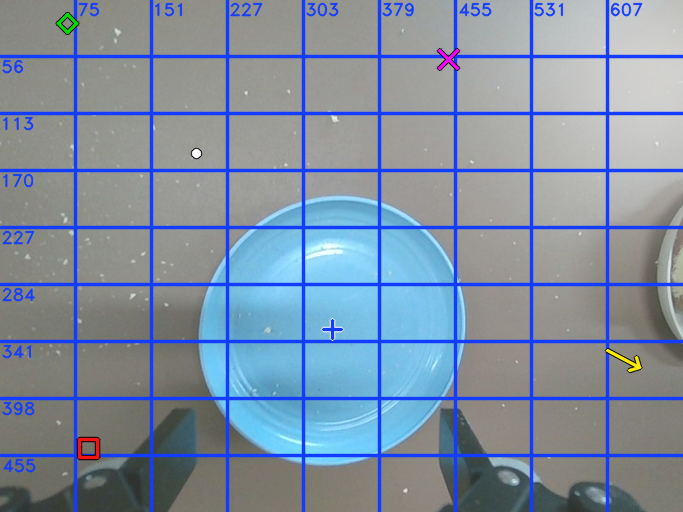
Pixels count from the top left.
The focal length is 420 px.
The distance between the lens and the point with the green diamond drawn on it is 26.5 cm.
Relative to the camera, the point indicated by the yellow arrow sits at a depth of 41.2 cm.
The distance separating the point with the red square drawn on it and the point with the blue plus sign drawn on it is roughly 18.8 cm.
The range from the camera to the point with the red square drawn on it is 28.3 cm.
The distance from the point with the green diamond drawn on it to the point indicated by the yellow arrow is 56.1 cm.
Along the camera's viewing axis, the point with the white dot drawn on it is 29.1 cm out.
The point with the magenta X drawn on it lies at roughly 33.7 cm from the camera.
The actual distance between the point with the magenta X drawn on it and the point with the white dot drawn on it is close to 21.5 cm.
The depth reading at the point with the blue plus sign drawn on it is 31.8 cm.
